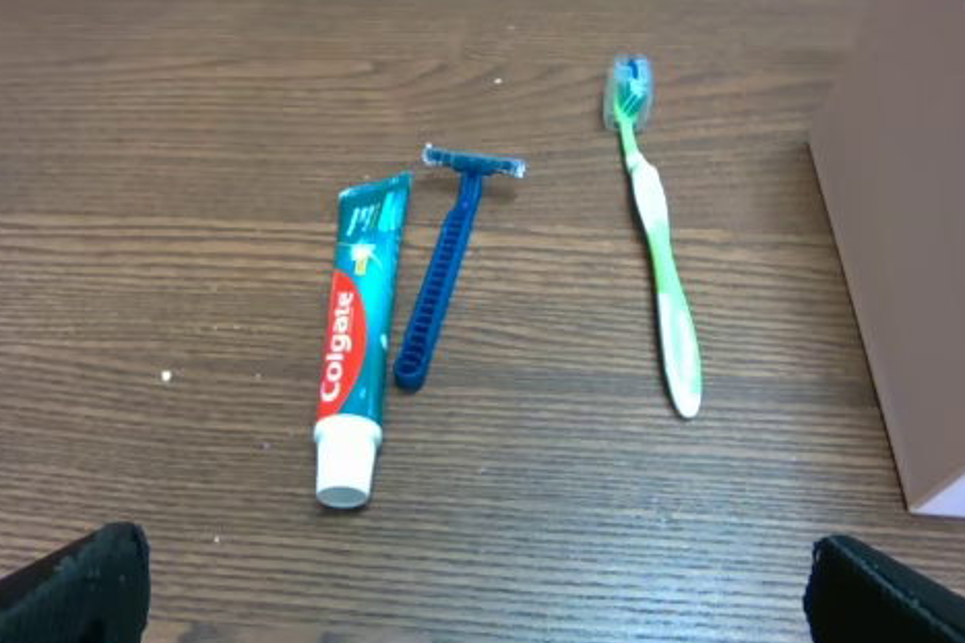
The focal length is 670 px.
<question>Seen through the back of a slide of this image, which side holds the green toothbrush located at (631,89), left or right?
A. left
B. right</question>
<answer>A</answer>
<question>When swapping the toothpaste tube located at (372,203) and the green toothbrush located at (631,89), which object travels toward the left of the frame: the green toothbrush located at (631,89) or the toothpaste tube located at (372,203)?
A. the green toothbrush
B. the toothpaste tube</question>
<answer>A</answer>
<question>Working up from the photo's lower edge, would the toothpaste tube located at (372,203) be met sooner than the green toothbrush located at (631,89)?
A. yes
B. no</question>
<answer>A</answer>
